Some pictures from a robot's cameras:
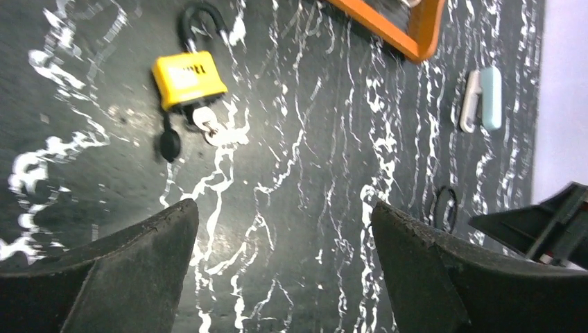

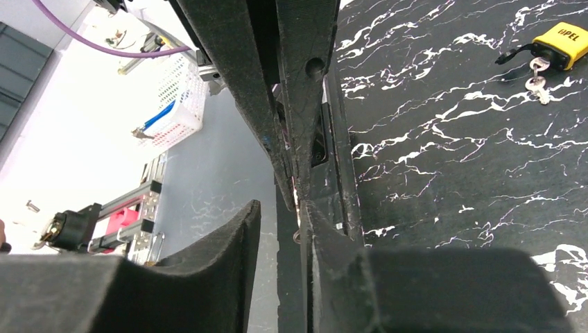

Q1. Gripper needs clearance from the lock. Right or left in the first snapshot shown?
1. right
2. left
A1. 1

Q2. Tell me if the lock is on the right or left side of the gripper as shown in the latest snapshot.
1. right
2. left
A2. 1

